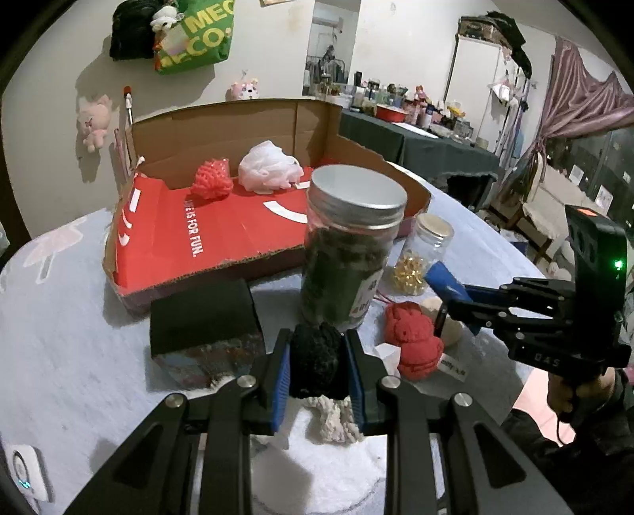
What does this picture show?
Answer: A black gripper reaches toward a dark fuzzy ball on a cloth-covered table with an open cardboard box, jars and other small items, while a hand holds a second gripper on the right.
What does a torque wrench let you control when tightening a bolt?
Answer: It lets you control how much turning force is applied to the bolt.
Is the beige round puff at (453, 334) more remote from the camera than the red knitted toy at (414, 341)? Format: JSON
Answer: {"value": true}
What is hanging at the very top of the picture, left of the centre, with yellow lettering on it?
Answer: A green bag
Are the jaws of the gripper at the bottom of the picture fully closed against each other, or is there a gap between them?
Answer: There is a gap between them
